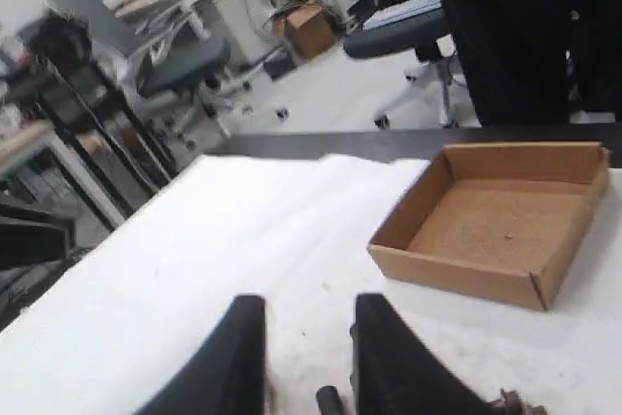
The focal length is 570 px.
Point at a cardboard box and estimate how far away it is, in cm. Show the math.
Position in the image: (492, 220)
Endpoints: (408, 192), (585, 231)
Size in the image = sqrt((585 - 408)**2 + (231 - 192)**2) = 181 px
Physical size ~ 16.0 cm
Depth = focal length * physical size / size in the image = 570 * 16.0 / 181 = 50.4 cm
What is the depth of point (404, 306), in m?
0.48
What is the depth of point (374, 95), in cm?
257.3
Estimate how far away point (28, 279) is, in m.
2.60
